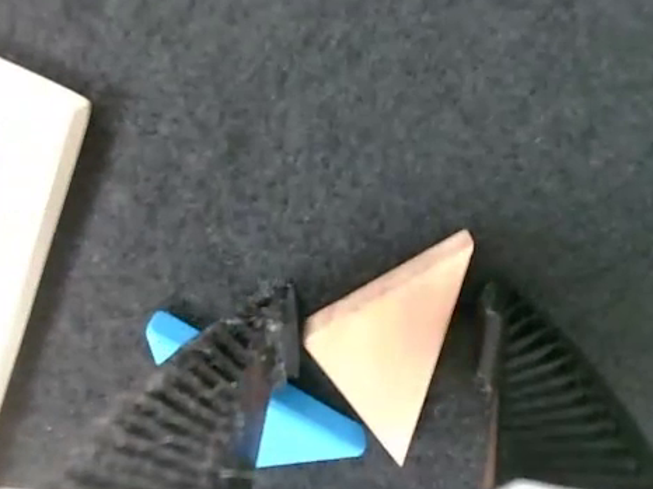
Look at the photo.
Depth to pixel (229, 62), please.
0.106 meters
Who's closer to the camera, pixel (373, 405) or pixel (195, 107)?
pixel (195, 107)
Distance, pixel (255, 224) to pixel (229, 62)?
0.030 meters
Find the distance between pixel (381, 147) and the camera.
0.112 meters
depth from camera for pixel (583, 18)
0.103 meters
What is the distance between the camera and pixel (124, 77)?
0.107 meters
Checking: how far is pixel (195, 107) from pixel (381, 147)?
0.033 meters
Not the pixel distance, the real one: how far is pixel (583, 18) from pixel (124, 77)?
0.077 meters
